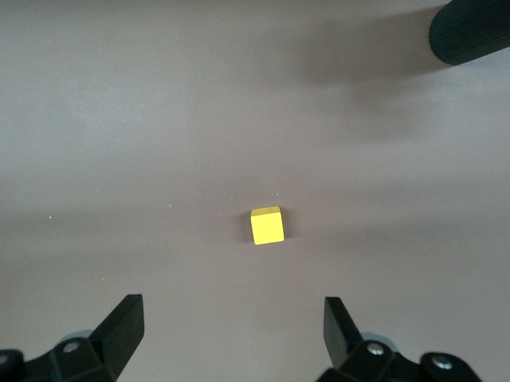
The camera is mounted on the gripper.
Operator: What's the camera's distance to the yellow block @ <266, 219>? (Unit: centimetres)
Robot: 49.5 cm.
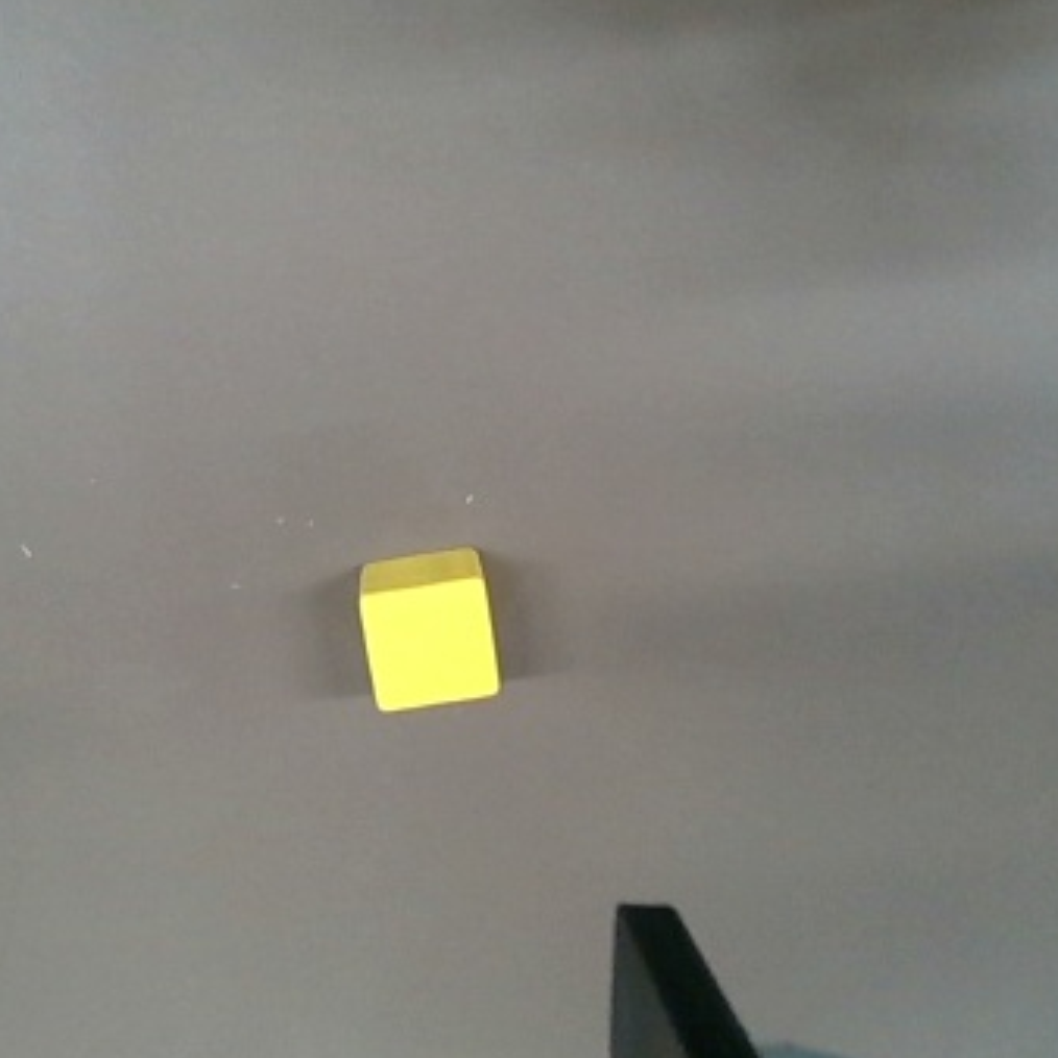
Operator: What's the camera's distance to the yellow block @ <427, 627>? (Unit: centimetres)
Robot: 47.0 cm.
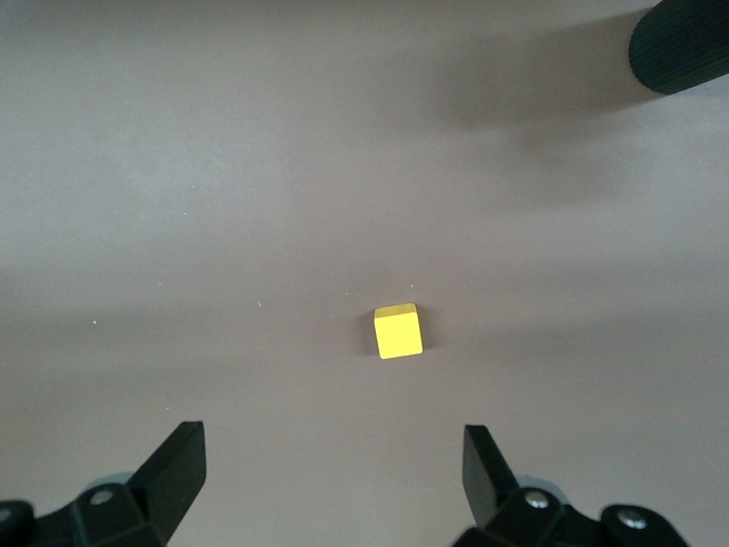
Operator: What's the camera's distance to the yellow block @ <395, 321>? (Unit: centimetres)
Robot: 49.4 cm.
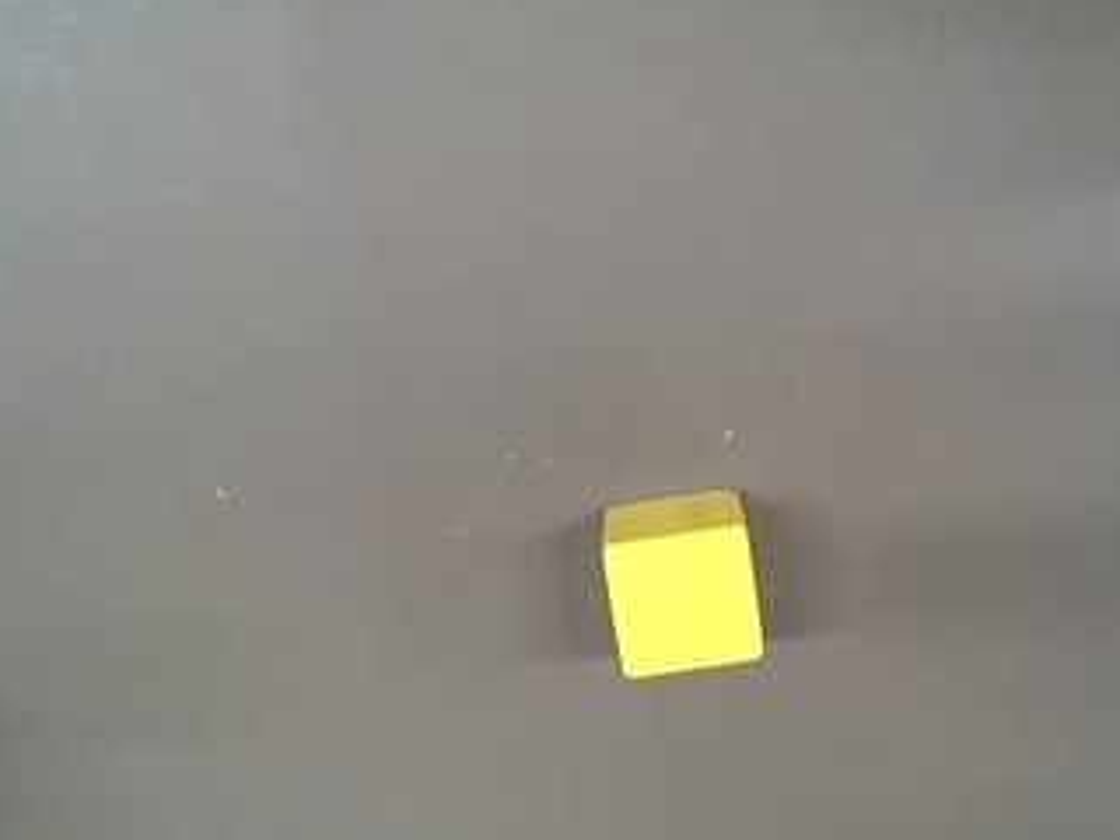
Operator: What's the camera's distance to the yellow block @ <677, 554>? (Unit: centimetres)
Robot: 45.5 cm.
